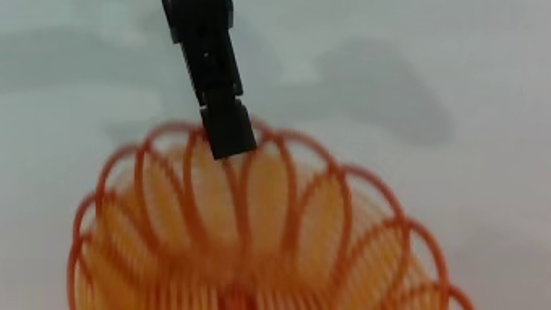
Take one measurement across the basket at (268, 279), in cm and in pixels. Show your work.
True span ~ 16.8 cm
Edge pixels: (68, 268), (444, 268)
Apparent span = 444 - 68 = 376 px
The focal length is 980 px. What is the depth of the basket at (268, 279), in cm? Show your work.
Distance = focal length * true span / apparent span = 980 * 16.8 / 376 = 43.8 cm
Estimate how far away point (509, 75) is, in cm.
57.9
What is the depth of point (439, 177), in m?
0.496
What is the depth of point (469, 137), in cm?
52.6
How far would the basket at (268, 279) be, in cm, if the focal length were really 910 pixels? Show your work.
Distance = focal length * true span / apparent span = 910 * 16.8 / 376 = 40.7 cm
